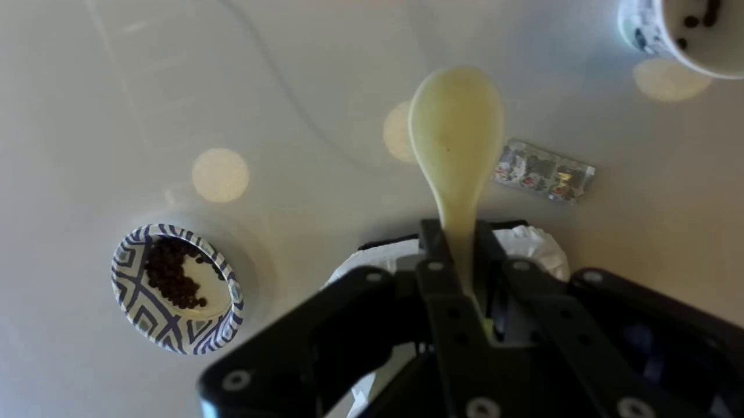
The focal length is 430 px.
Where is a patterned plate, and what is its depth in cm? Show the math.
Location: (151, 311)
Edges: (120, 242), (234, 337)
Span in the image = √((234 − 120)² + (337 − 242)²) = 148 px
Actual span ≈ 15.0 cm
Depth = focal length × actual span ÷ span in the image = 430 × 15.0 ÷ 148 = 43.6 cm
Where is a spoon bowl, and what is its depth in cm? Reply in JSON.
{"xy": [456, 119], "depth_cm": 15.9}
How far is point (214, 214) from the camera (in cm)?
44.2
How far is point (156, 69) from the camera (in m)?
0.406
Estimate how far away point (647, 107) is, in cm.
32.9
